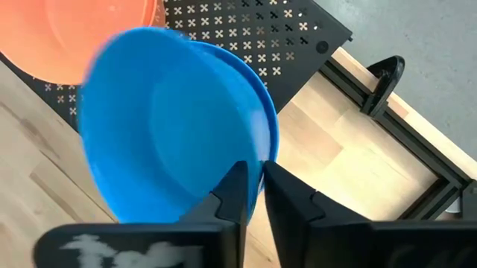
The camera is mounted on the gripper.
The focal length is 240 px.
Input: fingertips short of the orange bowl seen at (55, 30) after moving the gripper 8 cm forward?
1) Yes 2) No
Output: 1)
Input: Which direction, right or left, would a robot push the orange bowl seen at (55, 30) to get it to the blue bowl seen at (177, 115)?
1) left 2) right
Output: 2)
Input: On screen, must the blue bowl seen at (177, 115) move down or up to reach the orange bowl seen at (55, 30)?
1) down 2) up
Output: 2)
